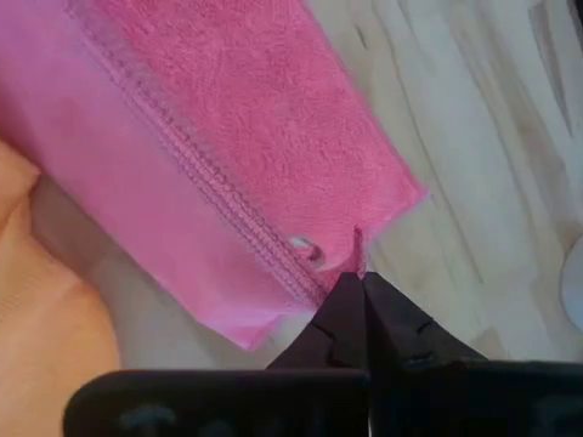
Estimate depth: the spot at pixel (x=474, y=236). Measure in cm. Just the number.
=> 27.7
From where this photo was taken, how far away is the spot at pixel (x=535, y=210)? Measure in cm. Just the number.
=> 29.2
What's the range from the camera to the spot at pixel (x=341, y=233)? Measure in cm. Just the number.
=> 23.6
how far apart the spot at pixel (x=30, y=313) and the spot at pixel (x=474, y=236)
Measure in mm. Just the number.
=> 263
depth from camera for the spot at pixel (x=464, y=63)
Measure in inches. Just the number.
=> 10.3
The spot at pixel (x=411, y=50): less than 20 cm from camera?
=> No.
